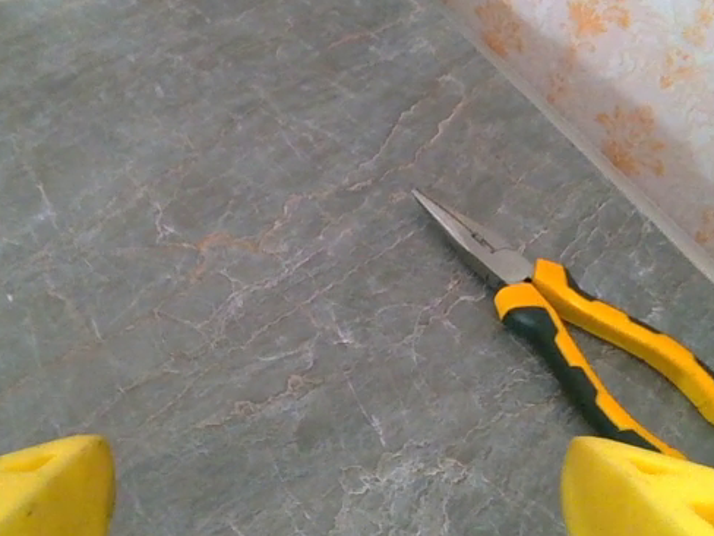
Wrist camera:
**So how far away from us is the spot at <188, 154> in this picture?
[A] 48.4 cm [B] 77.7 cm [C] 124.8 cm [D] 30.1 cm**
[D]

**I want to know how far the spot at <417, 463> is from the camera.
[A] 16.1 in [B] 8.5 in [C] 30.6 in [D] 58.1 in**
[B]

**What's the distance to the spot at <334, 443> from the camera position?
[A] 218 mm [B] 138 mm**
[A]

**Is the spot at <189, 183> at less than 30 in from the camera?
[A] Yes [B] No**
[A]

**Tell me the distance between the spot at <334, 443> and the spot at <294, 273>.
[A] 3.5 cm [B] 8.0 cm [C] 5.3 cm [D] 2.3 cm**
[B]

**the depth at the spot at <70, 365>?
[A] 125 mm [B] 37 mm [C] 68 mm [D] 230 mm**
[D]

